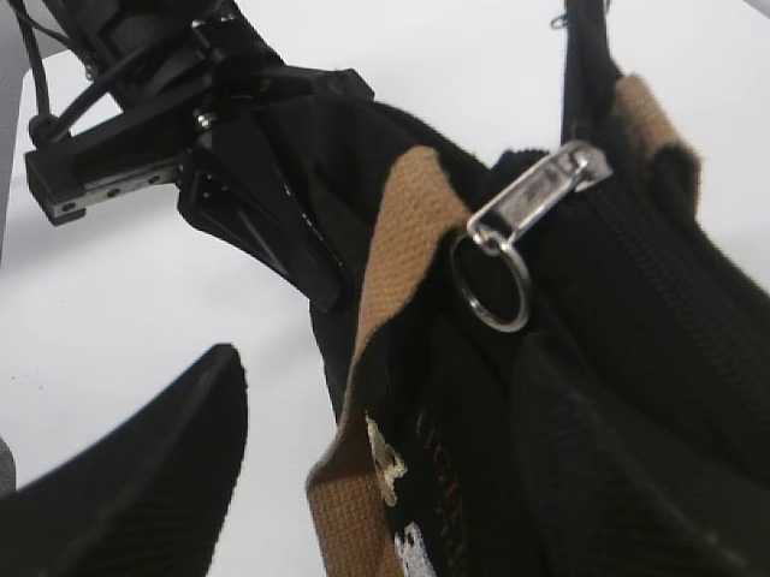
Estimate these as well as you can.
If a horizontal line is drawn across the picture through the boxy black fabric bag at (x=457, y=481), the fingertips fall above it.
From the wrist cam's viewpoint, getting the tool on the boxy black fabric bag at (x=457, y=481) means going down.
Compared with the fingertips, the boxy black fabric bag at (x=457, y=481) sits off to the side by 0.8 in to the right.
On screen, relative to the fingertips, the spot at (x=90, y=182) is higher.
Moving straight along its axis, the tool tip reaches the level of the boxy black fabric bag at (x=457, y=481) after 0.8 in.
